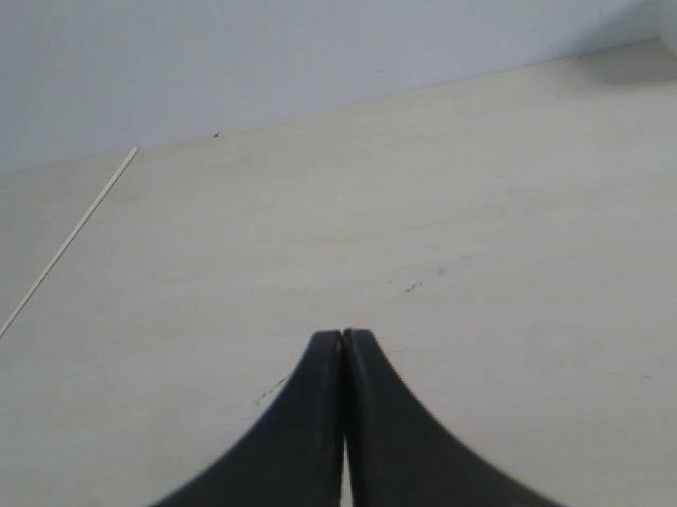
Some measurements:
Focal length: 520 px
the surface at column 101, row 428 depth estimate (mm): 343
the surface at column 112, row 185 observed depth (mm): 648
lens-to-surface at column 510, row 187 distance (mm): 441
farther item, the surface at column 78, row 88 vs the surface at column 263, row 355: surface at column 78, row 88
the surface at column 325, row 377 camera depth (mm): 93
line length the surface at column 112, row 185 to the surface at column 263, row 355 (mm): 395
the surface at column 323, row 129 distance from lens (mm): 630
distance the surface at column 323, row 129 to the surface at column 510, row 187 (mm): 264
